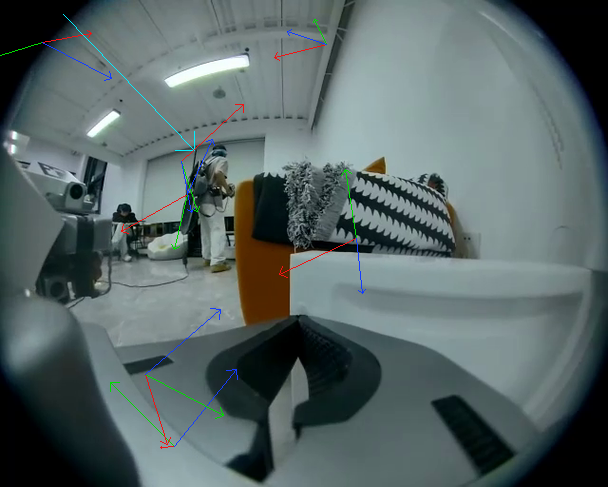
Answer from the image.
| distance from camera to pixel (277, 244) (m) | 0.29 |
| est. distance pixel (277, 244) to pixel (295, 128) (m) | 3.42 |
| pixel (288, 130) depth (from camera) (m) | 2.62 |
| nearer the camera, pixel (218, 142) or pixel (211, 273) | pixel (211, 273) |
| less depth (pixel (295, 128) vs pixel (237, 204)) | pixel (237, 204) |
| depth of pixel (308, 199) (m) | 0.25 |
